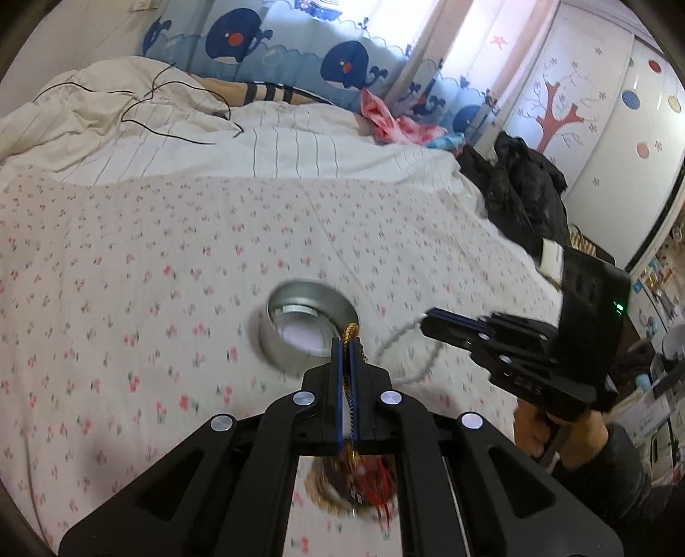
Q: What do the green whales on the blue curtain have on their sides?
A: The whales on the curtain are dark blue rather than green, and they have red spots on their sides.
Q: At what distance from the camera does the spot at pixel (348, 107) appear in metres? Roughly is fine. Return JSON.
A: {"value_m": 0.97}
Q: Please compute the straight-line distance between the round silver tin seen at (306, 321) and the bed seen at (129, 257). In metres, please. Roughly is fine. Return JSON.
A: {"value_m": 0.24}
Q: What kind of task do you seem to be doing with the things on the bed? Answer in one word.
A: Tidying
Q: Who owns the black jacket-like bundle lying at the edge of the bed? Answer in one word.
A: Unknown
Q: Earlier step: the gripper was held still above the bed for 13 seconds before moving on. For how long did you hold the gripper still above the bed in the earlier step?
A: I held the gripper still above the bed for 13 seconds.
